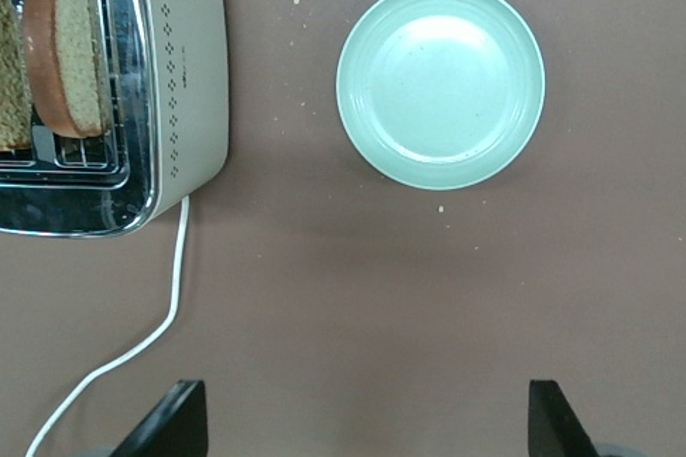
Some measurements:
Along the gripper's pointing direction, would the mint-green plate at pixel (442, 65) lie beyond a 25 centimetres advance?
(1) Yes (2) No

1

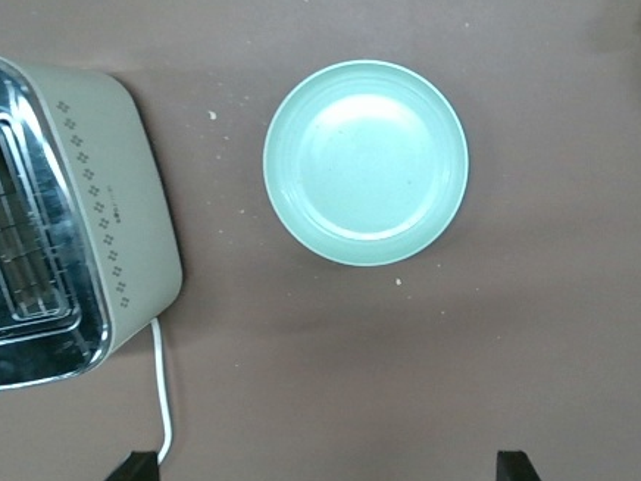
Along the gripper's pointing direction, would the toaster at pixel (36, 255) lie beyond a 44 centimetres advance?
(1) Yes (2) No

2

